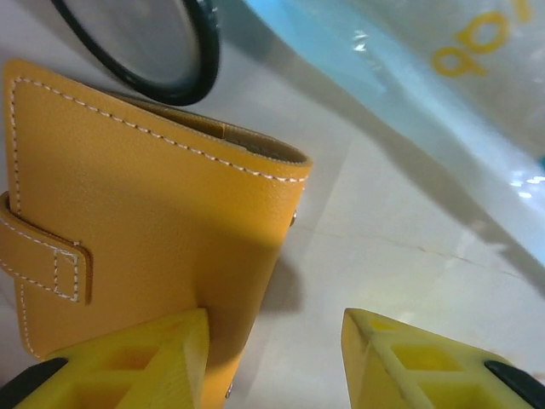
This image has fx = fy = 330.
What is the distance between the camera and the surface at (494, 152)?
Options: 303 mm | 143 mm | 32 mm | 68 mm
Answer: 68 mm
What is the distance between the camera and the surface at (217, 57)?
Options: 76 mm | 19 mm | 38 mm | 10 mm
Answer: 76 mm
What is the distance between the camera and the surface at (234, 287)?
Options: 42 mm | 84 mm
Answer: 84 mm
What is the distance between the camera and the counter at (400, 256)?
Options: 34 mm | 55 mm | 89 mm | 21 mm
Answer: 89 mm
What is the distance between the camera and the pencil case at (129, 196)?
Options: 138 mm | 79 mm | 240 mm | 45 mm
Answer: 79 mm
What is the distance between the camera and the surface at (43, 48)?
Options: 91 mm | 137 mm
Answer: 91 mm
